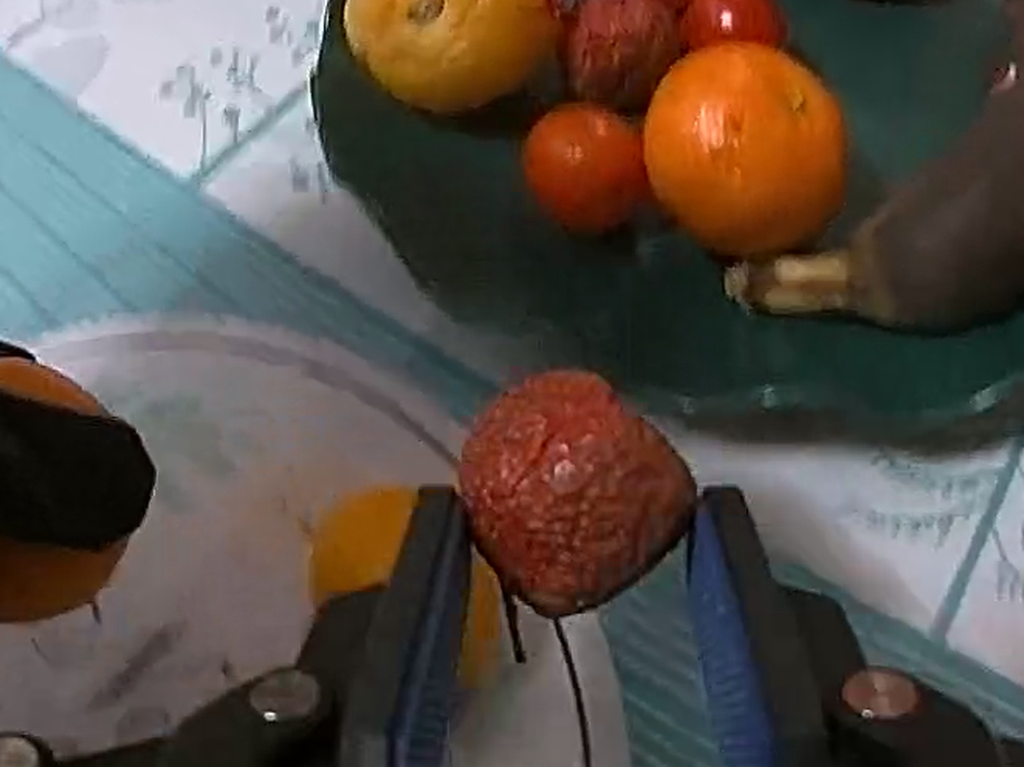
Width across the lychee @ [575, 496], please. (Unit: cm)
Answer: My estimate is 3.0 cm.
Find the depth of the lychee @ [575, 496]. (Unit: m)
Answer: Roughly 0.113 m.
